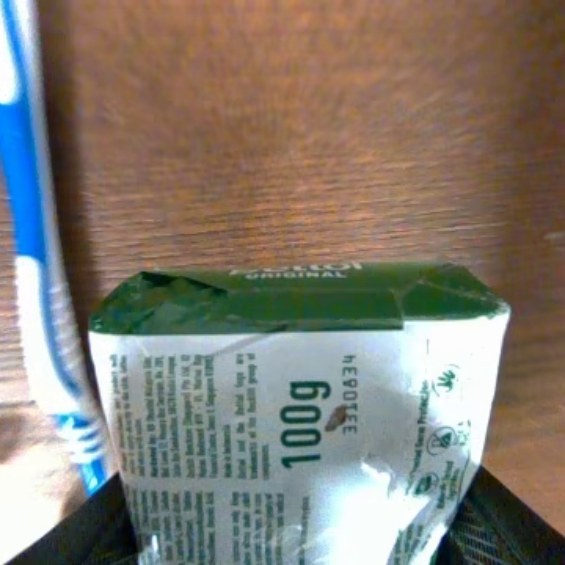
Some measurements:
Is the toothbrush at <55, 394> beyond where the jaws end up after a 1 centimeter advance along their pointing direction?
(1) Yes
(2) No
1

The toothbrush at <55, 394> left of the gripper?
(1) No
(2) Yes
2

